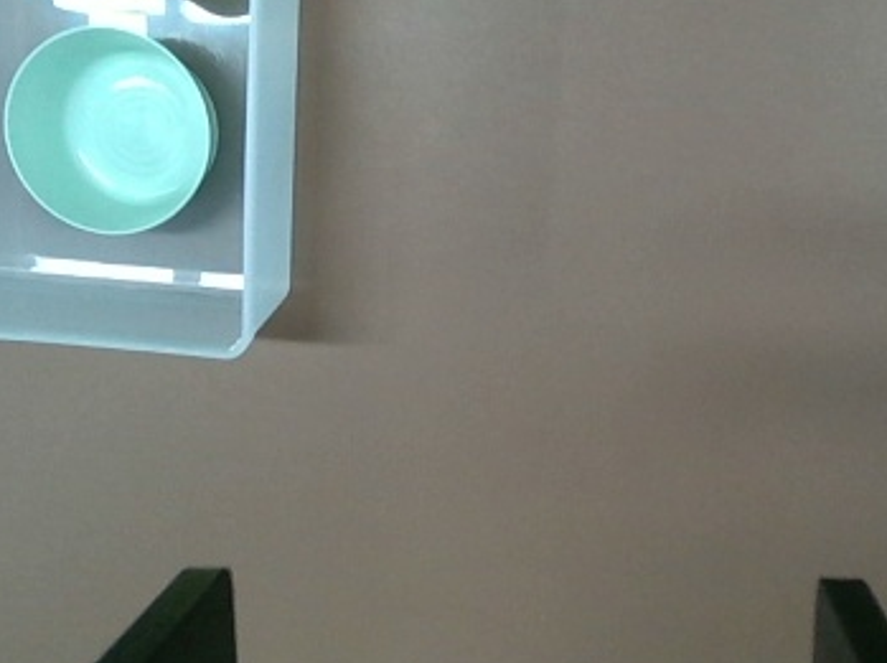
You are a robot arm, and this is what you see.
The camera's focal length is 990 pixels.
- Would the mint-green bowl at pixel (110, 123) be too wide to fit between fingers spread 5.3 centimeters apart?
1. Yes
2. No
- 1
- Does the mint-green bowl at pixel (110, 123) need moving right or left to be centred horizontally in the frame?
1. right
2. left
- 1
